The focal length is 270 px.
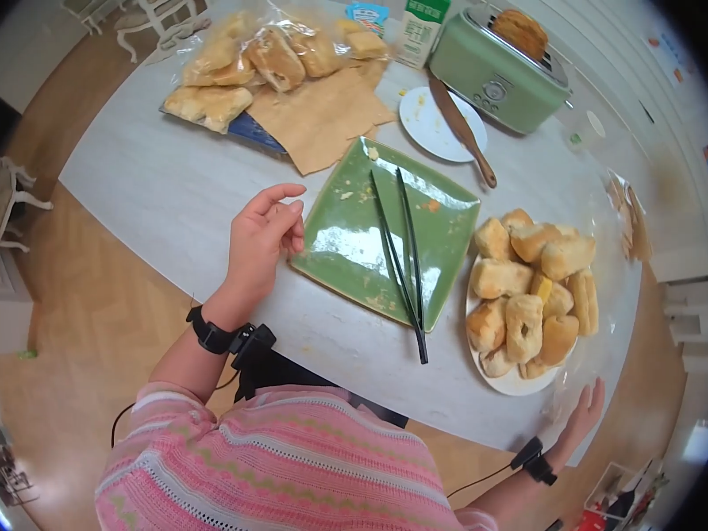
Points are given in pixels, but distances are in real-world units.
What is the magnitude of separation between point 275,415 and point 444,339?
0.912 ft

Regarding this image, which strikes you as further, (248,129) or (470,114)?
(470,114)

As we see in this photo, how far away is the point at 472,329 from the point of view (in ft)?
1.13

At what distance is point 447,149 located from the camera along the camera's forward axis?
43.8cm

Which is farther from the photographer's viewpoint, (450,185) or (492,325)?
(450,185)

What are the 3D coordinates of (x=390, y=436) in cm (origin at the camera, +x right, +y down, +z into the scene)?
(4.5, 19.1, 26.0)

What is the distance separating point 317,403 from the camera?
251 mm

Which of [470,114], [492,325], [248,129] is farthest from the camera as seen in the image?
[470,114]

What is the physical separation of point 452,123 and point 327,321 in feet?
1.37

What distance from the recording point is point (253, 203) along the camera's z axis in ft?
0.89

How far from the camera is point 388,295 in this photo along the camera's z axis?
37.9 centimetres

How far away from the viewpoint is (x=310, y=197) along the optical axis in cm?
40.7

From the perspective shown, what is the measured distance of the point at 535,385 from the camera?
382 mm

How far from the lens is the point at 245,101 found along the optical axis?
14.70 inches

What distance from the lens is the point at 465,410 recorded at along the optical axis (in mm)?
382

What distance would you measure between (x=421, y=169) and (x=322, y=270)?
22.5 cm

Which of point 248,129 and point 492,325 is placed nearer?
point 492,325

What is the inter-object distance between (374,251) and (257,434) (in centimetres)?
28.6

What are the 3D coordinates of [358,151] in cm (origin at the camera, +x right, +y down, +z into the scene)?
(1.0, -17.8, 39.9)

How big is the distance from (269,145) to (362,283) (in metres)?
0.26

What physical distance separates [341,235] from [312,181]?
102mm

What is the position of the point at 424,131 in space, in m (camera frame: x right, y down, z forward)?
(0.129, -0.241, 0.435)

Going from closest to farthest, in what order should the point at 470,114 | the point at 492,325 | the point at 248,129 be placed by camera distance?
the point at 492,325
the point at 248,129
the point at 470,114
